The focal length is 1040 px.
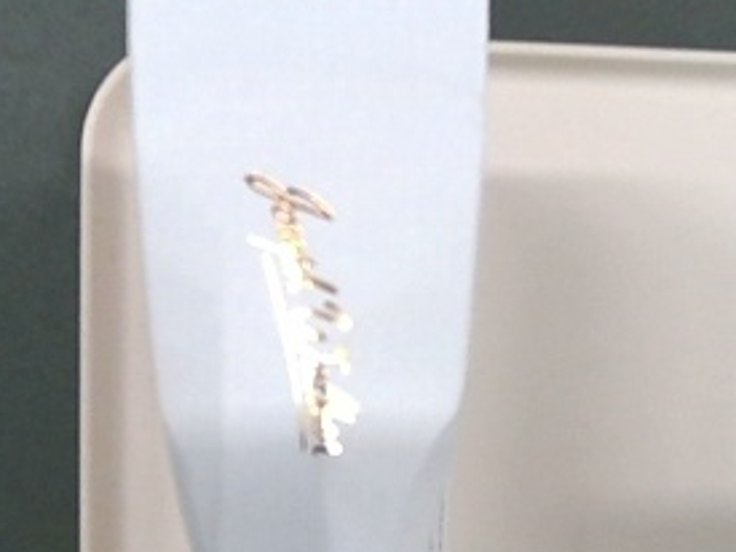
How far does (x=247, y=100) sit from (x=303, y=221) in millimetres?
15

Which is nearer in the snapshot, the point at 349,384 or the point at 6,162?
the point at 349,384

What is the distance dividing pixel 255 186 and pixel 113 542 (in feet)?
0.757

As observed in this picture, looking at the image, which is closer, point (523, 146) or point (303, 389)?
point (303, 389)

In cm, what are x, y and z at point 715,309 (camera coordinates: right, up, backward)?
(11.1, -1.1, -32.7)

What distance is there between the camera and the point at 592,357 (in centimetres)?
32.6

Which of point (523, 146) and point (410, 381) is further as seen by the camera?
point (523, 146)

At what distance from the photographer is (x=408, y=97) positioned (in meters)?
0.118

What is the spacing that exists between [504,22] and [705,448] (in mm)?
149

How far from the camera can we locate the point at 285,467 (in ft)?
0.389

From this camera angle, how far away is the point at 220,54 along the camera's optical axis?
0.117 meters

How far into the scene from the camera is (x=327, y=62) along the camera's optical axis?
0.118 m

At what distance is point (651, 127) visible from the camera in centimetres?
32.7

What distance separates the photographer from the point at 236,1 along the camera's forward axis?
0.116 meters

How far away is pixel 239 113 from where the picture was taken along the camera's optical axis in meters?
0.118

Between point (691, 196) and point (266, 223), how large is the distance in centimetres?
23.8

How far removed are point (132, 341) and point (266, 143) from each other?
0.214 meters

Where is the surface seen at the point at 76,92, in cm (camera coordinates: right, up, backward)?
(-8.8, 5.5, -32.3)

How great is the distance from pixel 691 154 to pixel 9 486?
9.35 inches

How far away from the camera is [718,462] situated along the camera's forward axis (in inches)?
12.88

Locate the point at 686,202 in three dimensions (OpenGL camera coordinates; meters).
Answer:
(0.100, 0.023, -0.327)
